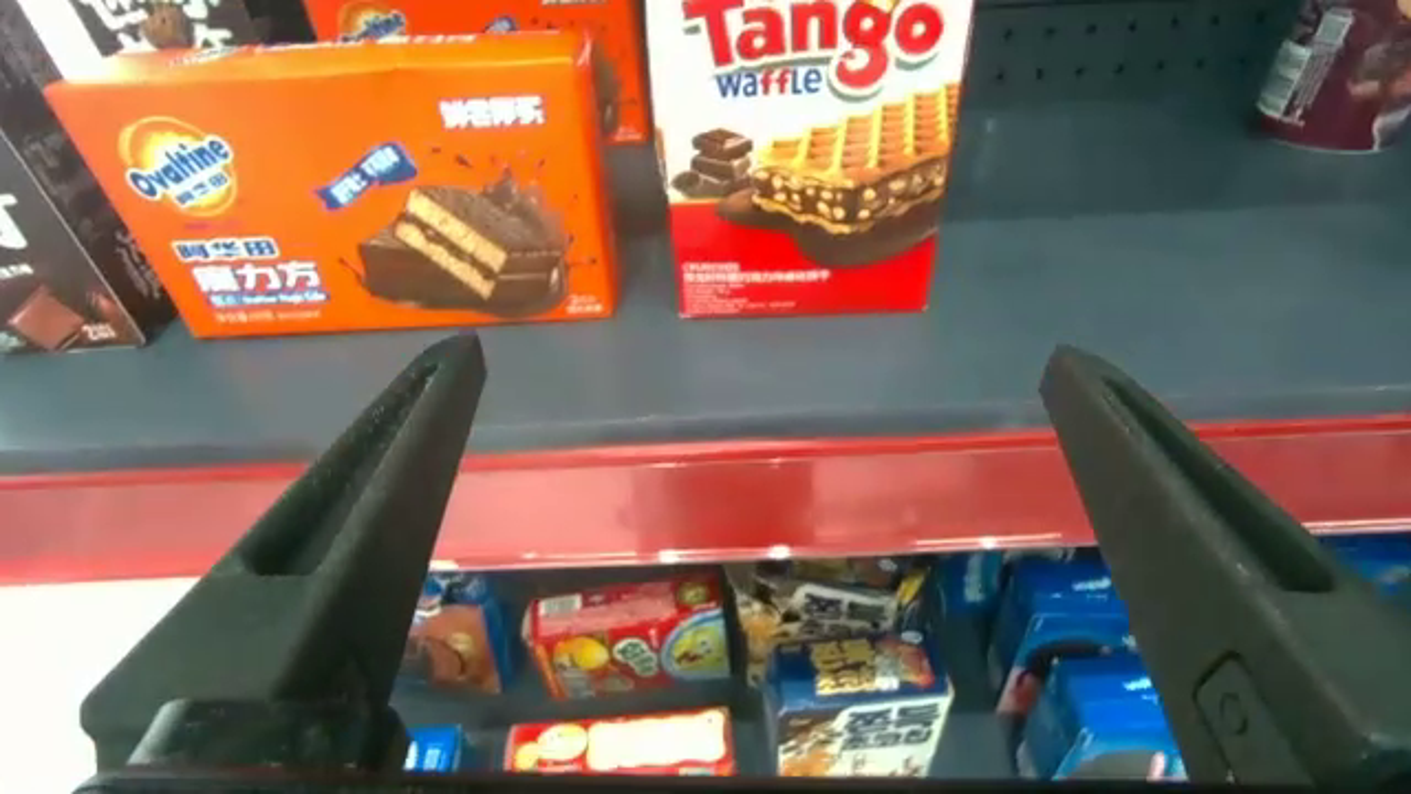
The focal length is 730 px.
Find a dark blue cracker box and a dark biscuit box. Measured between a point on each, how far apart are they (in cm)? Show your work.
Dark blue cracker box: at (854, 687), depth ≈ 44.3 cm
Dark biscuit box: at (80, 290), depth ≈ 28.2 cm
Offset in the image plane ≈ 40.3 cm
Depth offset = 44.3 − 28.2 = 16.1 cm
Straight-line distance = √(offset in the image plane² + depth offset²) = √(40.3² + 16.1²) = 43.4 cm
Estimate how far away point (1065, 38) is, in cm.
43.9
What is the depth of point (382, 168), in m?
0.252
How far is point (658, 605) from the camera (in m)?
0.583
